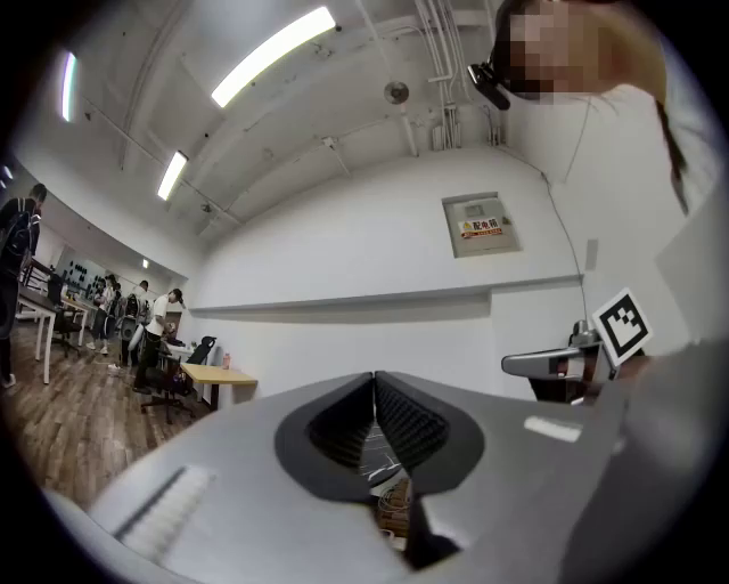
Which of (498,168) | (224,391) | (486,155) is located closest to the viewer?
(498,168)

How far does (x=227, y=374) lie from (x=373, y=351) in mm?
1480

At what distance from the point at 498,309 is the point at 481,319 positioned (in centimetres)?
13.7

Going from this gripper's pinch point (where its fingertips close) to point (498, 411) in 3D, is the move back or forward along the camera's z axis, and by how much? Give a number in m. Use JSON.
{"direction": "back", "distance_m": 0.055}

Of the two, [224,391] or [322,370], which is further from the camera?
[224,391]

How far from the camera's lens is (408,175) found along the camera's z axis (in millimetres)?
1436

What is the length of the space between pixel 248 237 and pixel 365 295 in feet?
7.545

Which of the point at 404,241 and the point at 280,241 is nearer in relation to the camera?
the point at 404,241

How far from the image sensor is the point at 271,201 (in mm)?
2252

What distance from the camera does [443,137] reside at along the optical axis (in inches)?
50.86

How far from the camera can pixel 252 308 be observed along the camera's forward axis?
5.780 feet

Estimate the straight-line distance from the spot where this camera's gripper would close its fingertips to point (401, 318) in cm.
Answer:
107.0

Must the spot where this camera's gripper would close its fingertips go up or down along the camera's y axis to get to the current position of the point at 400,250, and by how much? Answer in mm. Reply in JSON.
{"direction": "up", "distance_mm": 327}

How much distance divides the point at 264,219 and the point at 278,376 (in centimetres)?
220.7

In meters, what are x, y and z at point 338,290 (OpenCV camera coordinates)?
(-0.206, 0.003, 1.233)

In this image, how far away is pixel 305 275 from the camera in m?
1.430

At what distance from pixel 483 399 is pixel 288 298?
1.534 meters

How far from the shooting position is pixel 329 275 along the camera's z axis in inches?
52.09

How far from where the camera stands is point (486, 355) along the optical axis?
2.829 feet

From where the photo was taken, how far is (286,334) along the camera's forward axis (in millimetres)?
1480

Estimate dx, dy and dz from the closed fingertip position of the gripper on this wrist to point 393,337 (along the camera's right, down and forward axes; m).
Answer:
(0.168, 0.264, 1.010)

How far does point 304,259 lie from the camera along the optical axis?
1.516 meters

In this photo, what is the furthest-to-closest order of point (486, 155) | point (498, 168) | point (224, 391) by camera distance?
point (224, 391), point (486, 155), point (498, 168)

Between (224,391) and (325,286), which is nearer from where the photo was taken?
(325,286)

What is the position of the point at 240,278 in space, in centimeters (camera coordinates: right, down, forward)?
(-162.5, -14.1, 191.4)

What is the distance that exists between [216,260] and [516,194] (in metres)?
4.316

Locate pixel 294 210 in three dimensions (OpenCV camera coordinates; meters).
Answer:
(-0.930, -1.015, 1.981)
